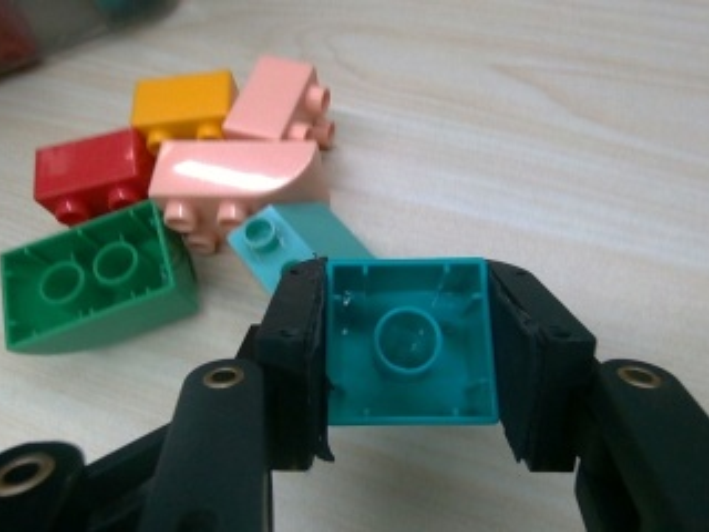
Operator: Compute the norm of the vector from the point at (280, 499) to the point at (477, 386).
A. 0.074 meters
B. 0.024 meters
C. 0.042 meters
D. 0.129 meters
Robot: A. 0.074 meters
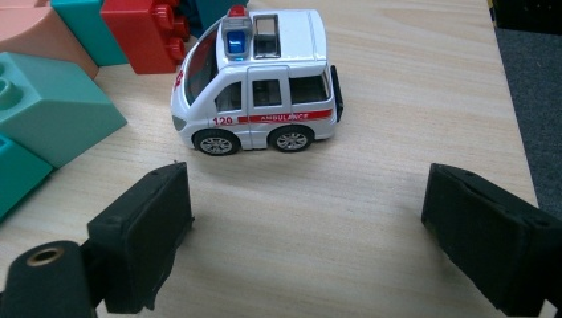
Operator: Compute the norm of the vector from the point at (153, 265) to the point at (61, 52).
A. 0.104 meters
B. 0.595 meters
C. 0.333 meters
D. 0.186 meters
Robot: A. 0.104 meters
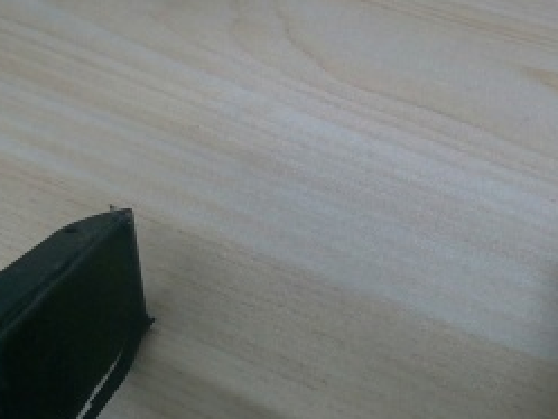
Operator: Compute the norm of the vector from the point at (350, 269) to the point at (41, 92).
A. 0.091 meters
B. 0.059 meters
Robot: A. 0.091 meters
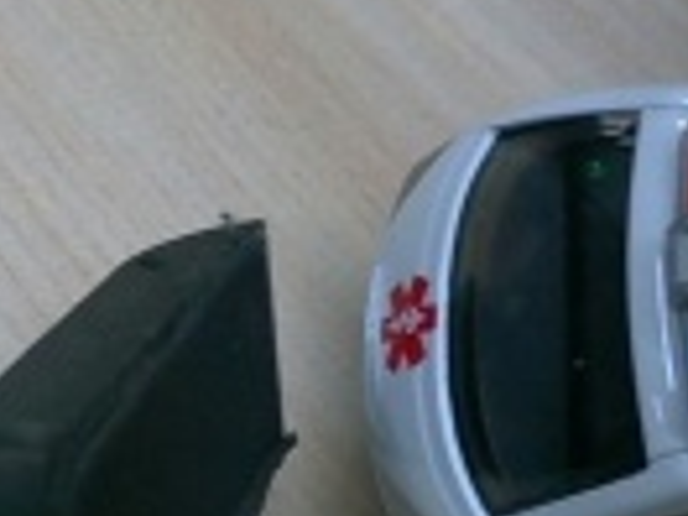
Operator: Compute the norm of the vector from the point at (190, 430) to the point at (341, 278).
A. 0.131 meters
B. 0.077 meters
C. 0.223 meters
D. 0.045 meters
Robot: D. 0.045 meters
